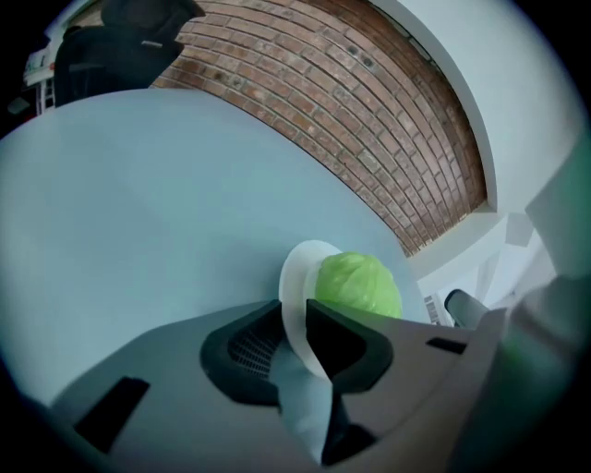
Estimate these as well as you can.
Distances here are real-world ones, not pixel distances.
* **range the spot at x=351, y=140 to the spot at x=298, y=138:** 8 inches
* **range the spot at x=226, y=161 to the spot at x=289, y=199:** 4 inches
* **range the spot at x=390, y=243 to the spot at x=199, y=126:** 27 inches
* **distant one of the spot at x=390, y=243, the spot at x=226, y=161:** The spot at x=390, y=243
* **the spot at x=289, y=199 depth (from camera):** 9 inches
